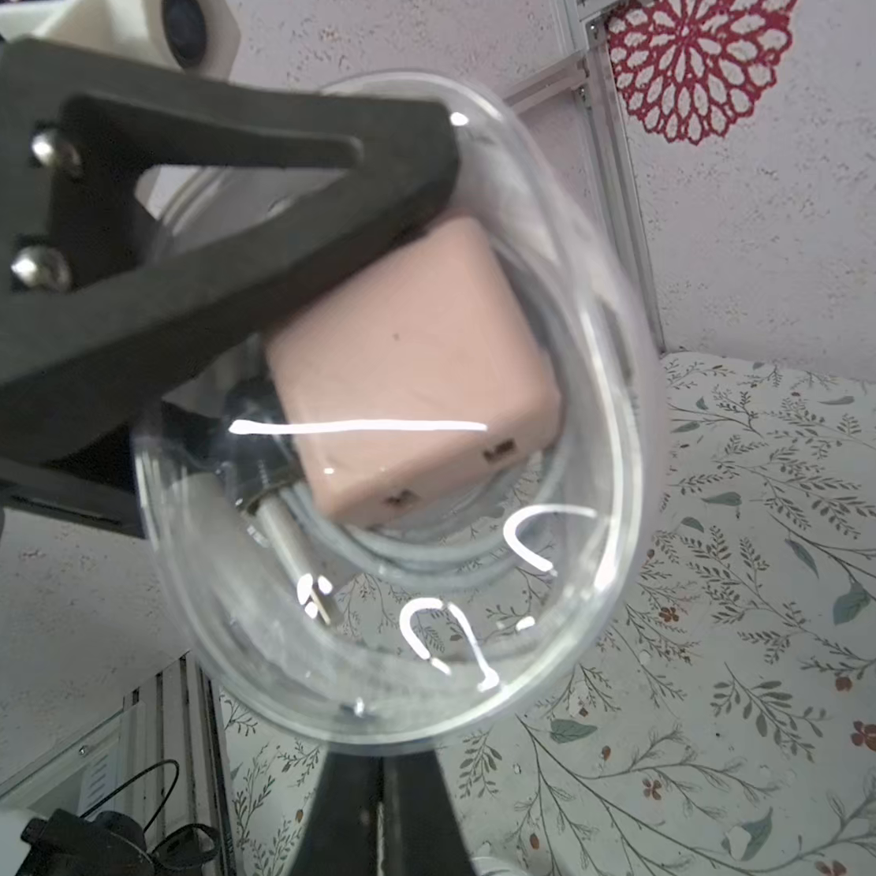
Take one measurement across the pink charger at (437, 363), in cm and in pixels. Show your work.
Physical size ≈ 3.8 cm
Edge pixels: (293, 435), (526, 319)
Size in the image = sqrt((526 - 293)^2 + (435 - 319)^2) = 260 px
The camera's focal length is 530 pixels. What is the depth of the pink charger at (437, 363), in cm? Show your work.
Distance from the camera = focal length * physical size / size in the image = 530 * 3.8 / 260 = 7.7 cm
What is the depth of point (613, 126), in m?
0.662
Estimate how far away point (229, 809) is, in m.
0.445
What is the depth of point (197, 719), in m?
0.545
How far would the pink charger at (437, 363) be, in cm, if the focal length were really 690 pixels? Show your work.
Distance from the camera = focal length * physical size / size in the image = 690 * 3.8 / 260 = 10.1 cm
